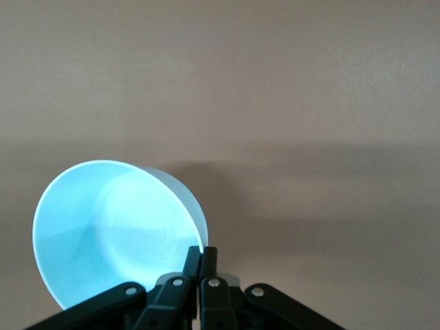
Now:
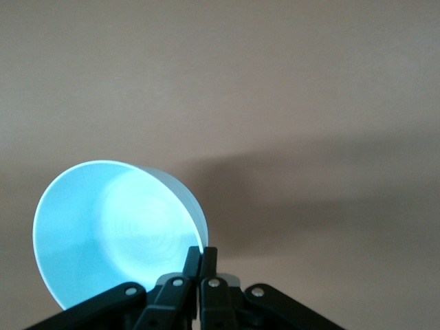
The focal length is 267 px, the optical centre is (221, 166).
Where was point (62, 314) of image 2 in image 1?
on the gripper
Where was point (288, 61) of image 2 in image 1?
[56, 50]
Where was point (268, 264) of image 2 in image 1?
[40, 280]
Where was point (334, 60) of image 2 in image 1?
[107, 57]
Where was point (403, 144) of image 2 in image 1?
[181, 163]
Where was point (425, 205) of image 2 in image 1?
hidden
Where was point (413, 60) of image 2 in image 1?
[192, 68]
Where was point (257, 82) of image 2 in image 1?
[21, 70]
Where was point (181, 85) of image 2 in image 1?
out of view
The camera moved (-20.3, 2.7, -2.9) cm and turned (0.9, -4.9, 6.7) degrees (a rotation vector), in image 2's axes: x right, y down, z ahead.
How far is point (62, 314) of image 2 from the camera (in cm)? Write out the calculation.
Match in image 1: it moves with the camera, so can't triangulate
Depth by eye: about 9.5 cm
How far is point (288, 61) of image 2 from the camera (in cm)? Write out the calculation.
Match in image 1: (56, 50)
Lens distortion: small
With the camera's turn undone = (56, 50) rotated by (-0.9, 4.9, -6.7) degrees = (76, 78)
Disparity in x = 76 - 288 = -212 px
Pixels from centre = 76 - 221 = -145 px
Depth = (focal length * move right - pixels from centre * move ahead) / disparity = (267 * (-20.3) - (-145) * (-2.9)) / (-212) = (-5420.1 - 420.5) / (-212) = -5840.6 / (-212) = 27.6 cm
